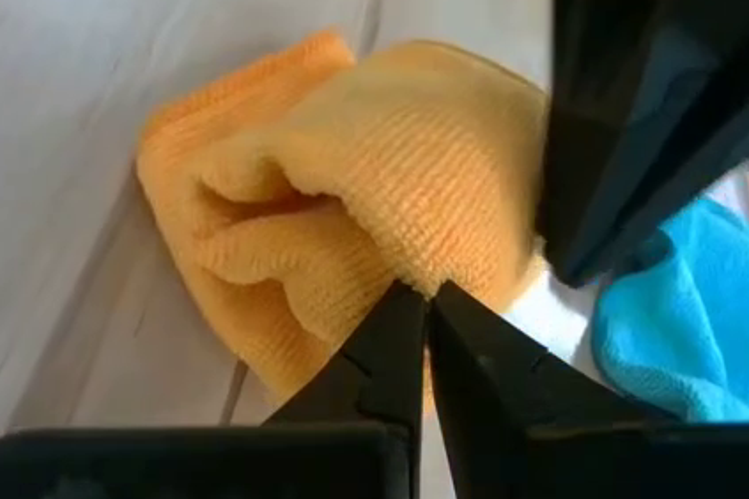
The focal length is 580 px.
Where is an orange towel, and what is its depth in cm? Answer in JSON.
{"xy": [337, 172], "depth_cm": 10.7}
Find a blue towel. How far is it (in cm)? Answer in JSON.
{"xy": [726, 324], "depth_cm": 30.1}
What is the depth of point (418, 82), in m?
0.129
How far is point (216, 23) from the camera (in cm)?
18.2
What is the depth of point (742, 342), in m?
0.300
